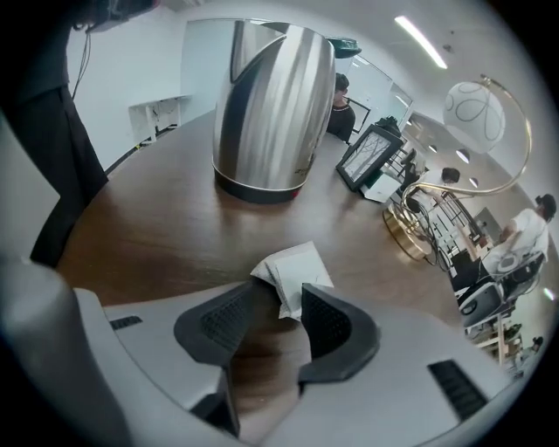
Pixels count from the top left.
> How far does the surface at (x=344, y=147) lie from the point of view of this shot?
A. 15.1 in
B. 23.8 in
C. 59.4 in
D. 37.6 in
B. 23.8 in
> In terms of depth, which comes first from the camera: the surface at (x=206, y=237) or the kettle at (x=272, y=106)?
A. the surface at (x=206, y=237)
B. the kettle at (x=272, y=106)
B. the kettle at (x=272, y=106)
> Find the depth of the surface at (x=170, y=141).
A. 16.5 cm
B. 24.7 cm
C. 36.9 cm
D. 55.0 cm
B. 24.7 cm
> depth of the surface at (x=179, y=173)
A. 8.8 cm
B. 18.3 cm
B. 18.3 cm
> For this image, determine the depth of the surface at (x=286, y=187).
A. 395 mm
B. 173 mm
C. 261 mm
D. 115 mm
B. 173 mm
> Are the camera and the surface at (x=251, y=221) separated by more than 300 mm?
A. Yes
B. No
B. No
